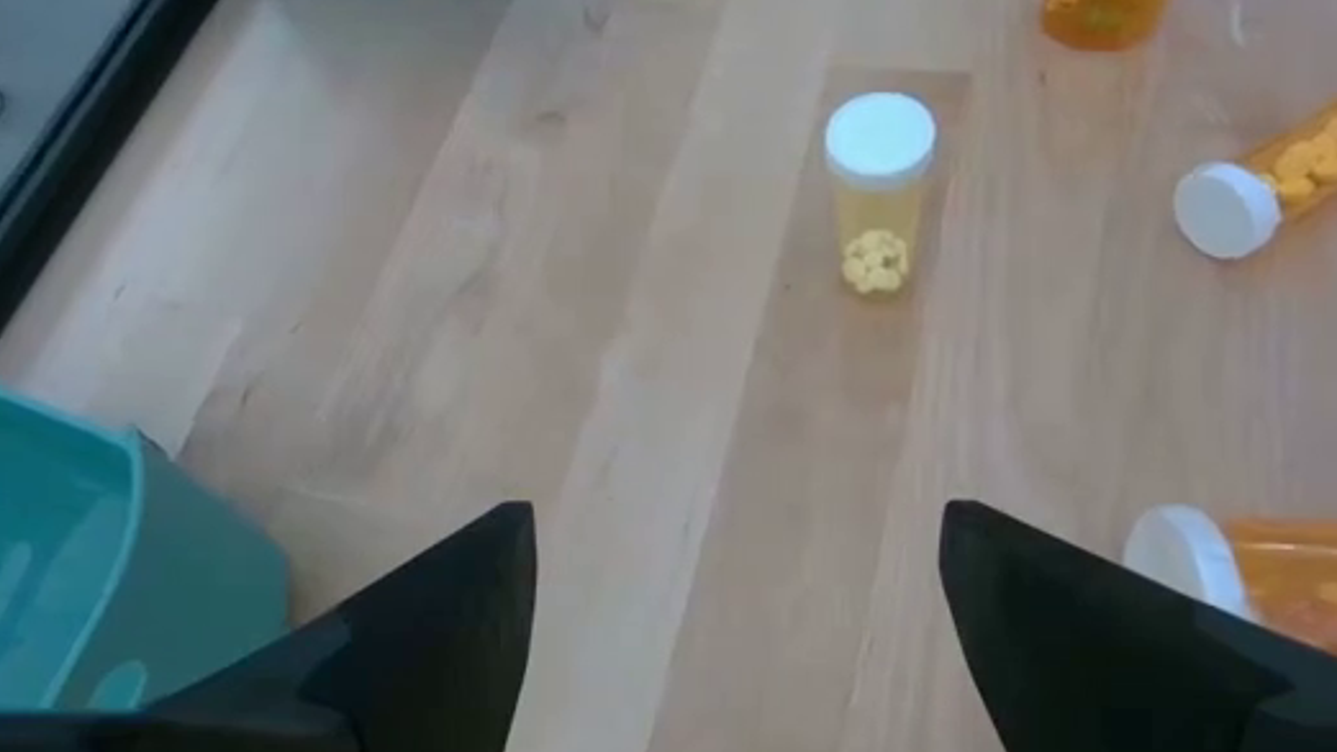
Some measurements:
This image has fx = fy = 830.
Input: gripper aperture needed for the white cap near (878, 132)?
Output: Approximately 1.0 inches.
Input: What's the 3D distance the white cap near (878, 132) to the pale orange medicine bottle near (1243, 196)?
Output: Approximately 3.9 inches.
